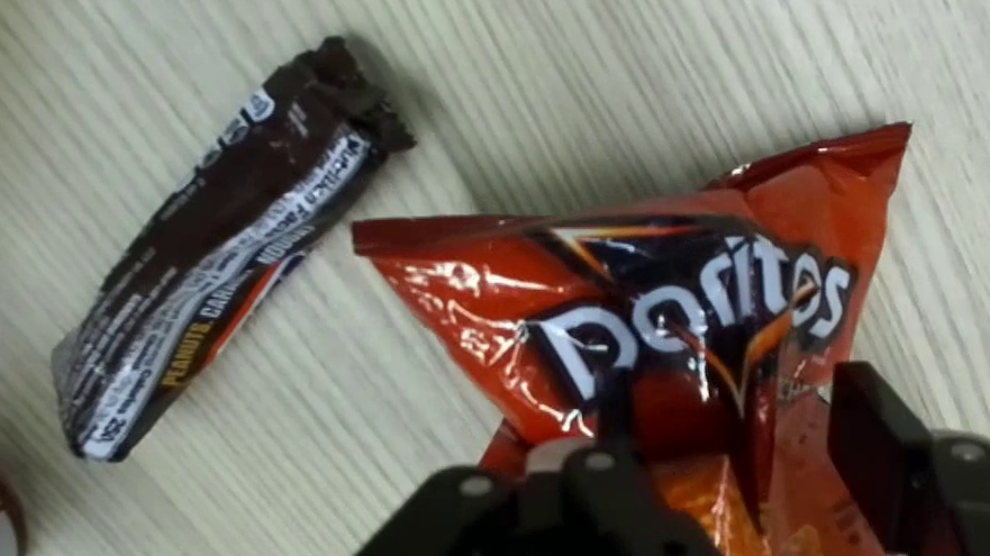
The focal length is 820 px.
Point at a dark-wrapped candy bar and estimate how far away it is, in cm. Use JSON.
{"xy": [220, 256], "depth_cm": 19.7}
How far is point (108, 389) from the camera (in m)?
0.20
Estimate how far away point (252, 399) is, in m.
0.24
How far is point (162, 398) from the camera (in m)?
0.21
